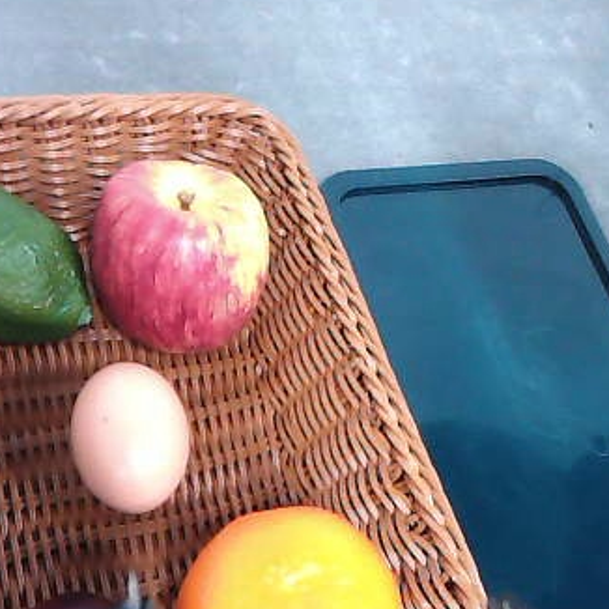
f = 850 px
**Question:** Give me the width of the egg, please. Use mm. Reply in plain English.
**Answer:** Roughly 42 mm.

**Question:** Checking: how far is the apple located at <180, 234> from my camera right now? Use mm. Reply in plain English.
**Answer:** Roughly 314 mm.

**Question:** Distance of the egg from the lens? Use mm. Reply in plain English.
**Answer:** The camera is 305 mm from the egg.

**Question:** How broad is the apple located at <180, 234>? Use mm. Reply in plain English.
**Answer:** Around 68 mm across.

